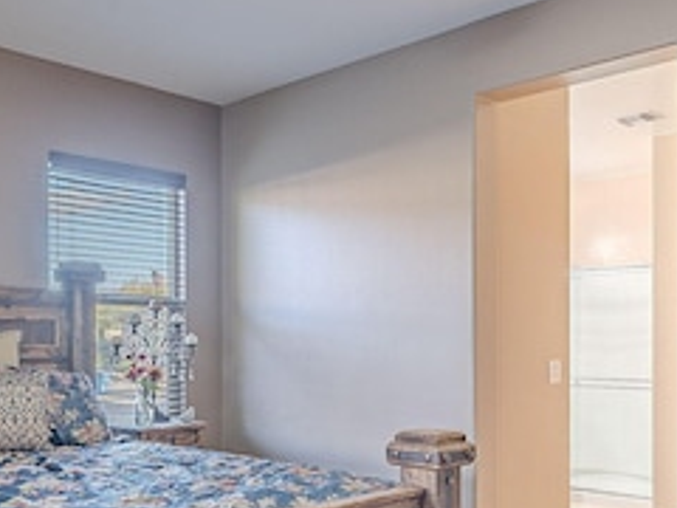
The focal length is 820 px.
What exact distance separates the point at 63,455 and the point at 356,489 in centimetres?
133

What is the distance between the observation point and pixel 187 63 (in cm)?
453

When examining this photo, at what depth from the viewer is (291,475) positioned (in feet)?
8.50

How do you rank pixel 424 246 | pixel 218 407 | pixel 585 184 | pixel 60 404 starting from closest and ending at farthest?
pixel 60 404 → pixel 424 246 → pixel 218 407 → pixel 585 184

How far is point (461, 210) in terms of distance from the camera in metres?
4.07

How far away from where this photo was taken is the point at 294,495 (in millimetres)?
2291

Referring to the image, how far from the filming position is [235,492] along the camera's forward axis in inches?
90.8

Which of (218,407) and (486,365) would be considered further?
(218,407)

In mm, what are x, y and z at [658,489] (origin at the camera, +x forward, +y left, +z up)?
(6116, -2325, -1747)

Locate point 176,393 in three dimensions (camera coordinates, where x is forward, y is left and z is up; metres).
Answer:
(4.80, 0.98, -0.84)

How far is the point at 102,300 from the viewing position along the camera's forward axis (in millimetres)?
4593

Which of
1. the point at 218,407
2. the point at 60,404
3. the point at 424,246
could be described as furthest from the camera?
the point at 218,407

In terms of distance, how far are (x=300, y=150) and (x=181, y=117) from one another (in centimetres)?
83

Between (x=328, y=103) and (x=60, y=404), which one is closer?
(x=60, y=404)

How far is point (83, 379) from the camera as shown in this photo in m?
3.68

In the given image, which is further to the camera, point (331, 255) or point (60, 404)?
point (331, 255)

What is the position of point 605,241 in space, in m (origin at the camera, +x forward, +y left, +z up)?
(7.06, -2.17, 0.08)

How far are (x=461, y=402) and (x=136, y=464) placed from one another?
1700 mm

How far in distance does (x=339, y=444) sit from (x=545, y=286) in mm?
1419

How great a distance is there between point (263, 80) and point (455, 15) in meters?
1.31

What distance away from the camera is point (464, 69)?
4.12 meters

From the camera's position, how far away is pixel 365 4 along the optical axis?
3838mm

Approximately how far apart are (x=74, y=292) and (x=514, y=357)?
2.33 meters
